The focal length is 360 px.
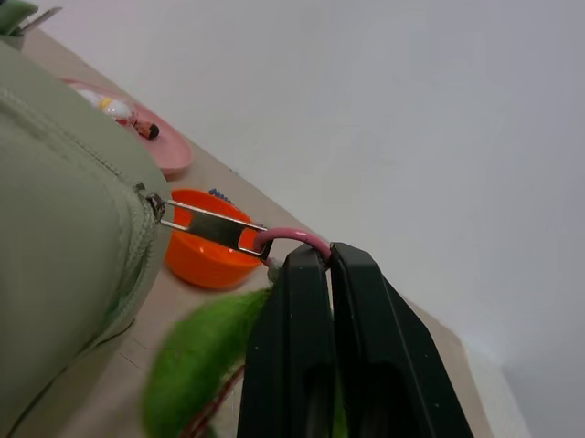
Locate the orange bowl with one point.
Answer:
(206,260)

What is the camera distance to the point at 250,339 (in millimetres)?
65

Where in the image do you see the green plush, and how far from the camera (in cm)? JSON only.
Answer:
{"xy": [206, 350], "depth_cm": 10.7}

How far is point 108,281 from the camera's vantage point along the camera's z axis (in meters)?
0.097

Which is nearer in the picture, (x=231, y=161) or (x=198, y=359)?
(x=198, y=359)

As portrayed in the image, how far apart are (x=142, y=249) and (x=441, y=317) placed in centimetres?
65.3

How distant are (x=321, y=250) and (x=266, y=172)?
21.98 inches

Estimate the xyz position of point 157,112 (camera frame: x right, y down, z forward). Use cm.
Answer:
(-23.7, -19.3, 64.6)

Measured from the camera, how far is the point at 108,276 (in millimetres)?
96

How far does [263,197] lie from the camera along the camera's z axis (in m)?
0.640

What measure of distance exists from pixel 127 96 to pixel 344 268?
2.239 ft

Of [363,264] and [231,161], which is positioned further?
[231,161]

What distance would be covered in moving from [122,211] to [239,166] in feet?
1.835

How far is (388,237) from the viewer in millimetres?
632

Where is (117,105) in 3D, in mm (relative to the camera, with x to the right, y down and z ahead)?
(-248, -165, 516)

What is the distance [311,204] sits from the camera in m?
0.643

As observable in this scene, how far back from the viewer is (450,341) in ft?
1.958

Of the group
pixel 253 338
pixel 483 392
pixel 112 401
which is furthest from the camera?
pixel 483 392

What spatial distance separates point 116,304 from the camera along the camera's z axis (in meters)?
0.107
